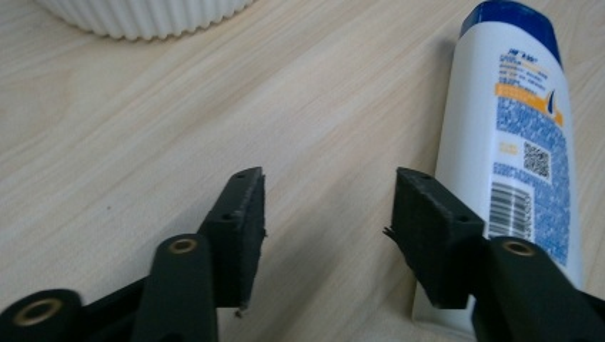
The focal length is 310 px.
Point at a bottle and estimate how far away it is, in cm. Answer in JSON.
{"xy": [505, 160], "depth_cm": 11.8}
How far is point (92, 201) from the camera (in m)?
0.125
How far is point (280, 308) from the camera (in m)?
0.120
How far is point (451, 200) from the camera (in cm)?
7.8
